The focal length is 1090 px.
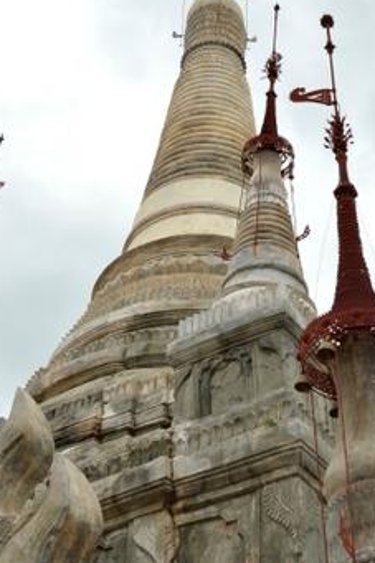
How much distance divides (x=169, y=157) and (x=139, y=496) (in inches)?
366

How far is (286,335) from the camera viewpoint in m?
10.3

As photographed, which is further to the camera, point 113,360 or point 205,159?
point 205,159

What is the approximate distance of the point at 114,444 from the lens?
1099cm

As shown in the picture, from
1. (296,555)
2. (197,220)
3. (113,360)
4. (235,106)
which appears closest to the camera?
(296,555)

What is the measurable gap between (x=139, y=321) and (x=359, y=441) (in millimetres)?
7642

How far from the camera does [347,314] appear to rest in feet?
22.6

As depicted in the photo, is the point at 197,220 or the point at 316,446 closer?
the point at 316,446

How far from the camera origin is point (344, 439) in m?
6.61

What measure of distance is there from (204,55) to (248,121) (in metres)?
2.27

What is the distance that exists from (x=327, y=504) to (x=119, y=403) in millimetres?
5458

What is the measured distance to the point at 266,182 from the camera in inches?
509

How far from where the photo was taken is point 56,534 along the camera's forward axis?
328 inches

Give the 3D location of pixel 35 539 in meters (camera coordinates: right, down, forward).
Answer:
(-1.17, 2.00, 8.51)

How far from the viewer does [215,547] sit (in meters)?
9.15

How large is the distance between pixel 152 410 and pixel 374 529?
18.0 ft

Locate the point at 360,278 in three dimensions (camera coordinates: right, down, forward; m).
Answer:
(1.15, -0.02, 7.16)

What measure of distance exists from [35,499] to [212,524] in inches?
59.5

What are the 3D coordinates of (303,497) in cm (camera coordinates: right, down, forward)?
(94, 177, 883)

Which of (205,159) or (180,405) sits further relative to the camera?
(205,159)

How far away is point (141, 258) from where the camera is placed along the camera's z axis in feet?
52.0

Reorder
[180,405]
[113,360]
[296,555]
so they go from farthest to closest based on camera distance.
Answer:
1. [113,360]
2. [180,405]
3. [296,555]

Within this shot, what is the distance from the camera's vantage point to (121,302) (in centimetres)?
1494
